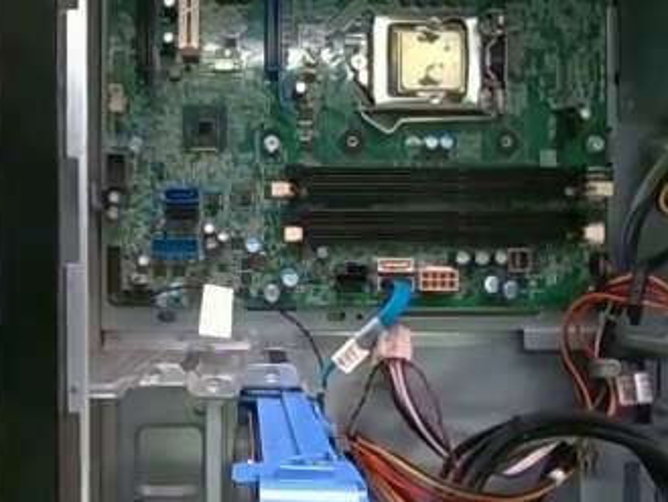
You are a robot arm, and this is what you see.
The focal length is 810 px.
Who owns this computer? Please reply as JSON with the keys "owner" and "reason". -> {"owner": null, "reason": "The photo doesn't show who the computer belongs to."}
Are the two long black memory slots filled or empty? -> Both of the long black memory slots look empty.
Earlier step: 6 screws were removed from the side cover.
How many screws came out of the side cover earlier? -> 6 screws
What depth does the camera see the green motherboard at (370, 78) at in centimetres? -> approximately 39.5 centimeters
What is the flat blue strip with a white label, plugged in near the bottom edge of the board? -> A blue data cable
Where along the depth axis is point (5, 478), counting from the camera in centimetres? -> approximately 22.4 centimeters
